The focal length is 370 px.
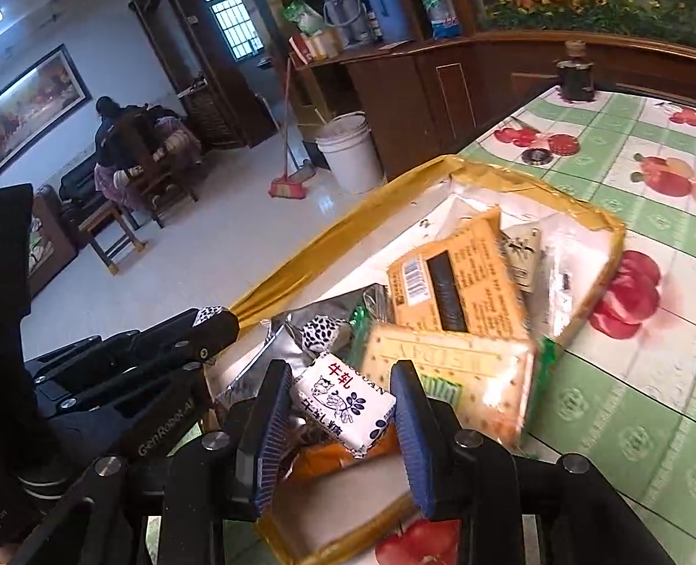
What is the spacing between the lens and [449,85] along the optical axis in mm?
1282

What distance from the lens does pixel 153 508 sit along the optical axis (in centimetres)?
6.0

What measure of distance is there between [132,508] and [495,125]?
515mm

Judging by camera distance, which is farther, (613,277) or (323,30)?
(323,30)

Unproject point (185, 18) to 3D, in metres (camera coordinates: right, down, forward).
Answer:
(-1.561, -2.563, 2.634)

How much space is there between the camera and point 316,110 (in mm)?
2066

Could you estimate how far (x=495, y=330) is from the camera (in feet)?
0.537

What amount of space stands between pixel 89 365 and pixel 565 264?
10.75 inches

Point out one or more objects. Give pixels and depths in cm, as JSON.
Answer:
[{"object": "orange packet", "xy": [455, 283], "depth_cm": 19.0}, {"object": "cracker pack", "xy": [455, 372], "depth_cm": 15.1}, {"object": "white nougat candy", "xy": [344, 402], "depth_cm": 11.3}, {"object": "gold-edged tray", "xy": [347, 217], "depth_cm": 30.0}]

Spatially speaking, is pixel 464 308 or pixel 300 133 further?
pixel 300 133

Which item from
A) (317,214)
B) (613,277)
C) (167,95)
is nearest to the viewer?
(613,277)

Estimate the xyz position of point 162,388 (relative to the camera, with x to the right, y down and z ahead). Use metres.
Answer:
(-0.066, 0.038, 0.116)

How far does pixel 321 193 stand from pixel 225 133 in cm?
225.2

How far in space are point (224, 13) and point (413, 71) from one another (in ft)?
14.911

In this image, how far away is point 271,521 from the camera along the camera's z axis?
164 millimetres

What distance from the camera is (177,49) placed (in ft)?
11.936

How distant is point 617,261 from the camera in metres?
0.197

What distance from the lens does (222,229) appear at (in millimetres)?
2364
